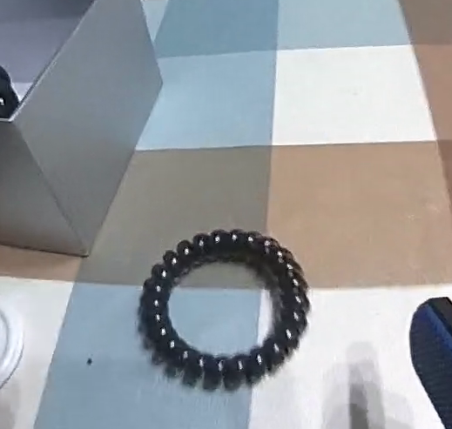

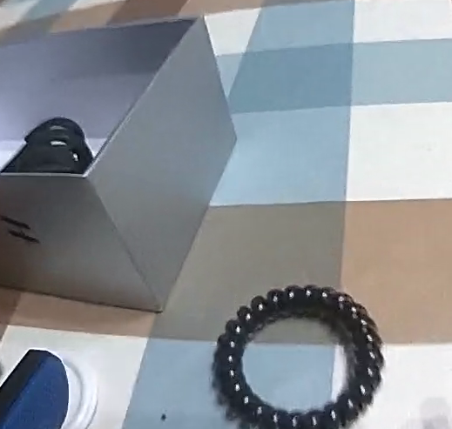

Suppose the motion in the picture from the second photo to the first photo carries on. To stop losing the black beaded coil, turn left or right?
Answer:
left
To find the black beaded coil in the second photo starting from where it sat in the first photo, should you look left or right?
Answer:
right
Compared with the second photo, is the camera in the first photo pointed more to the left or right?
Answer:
right
